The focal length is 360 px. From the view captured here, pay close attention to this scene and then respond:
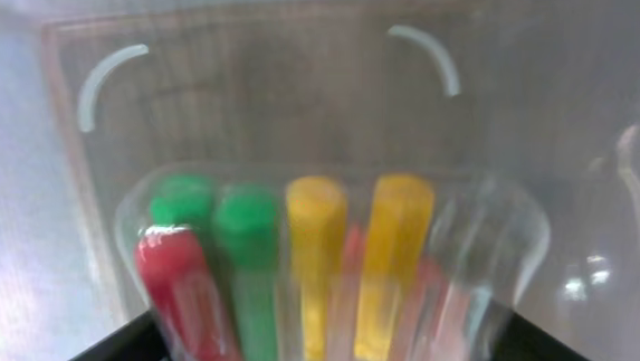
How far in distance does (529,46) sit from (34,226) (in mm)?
214

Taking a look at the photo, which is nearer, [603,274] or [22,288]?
[22,288]

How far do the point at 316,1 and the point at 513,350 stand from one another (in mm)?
125

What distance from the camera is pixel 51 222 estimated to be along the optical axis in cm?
14.1

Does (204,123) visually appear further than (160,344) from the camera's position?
Yes

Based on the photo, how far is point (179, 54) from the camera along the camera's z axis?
0.435 feet

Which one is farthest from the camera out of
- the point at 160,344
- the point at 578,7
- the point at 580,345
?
the point at 580,345

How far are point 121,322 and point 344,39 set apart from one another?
0.492 feet

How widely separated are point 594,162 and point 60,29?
0.230 metres

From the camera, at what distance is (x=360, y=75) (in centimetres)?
14.3

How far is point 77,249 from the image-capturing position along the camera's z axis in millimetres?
145

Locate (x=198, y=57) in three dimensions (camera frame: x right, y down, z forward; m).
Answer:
(-0.045, -0.045, 0.134)

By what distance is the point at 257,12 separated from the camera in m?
0.132

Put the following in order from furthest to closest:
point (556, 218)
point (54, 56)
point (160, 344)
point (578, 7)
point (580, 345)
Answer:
point (580, 345) → point (556, 218) → point (578, 7) → point (54, 56) → point (160, 344)

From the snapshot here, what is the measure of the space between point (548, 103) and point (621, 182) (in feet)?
0.199

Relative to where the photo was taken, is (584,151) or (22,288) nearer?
(22,288)

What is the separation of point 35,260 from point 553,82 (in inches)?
9.01

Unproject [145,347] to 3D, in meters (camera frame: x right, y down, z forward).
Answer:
(-0.035, 0.033, 0.072)

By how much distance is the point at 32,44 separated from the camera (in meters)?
0.126

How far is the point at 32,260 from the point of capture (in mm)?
144

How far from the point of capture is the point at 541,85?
15.6 cm

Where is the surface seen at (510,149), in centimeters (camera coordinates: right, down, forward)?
(8.6, -1.4, 16.1)

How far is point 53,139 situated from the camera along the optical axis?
0.134m
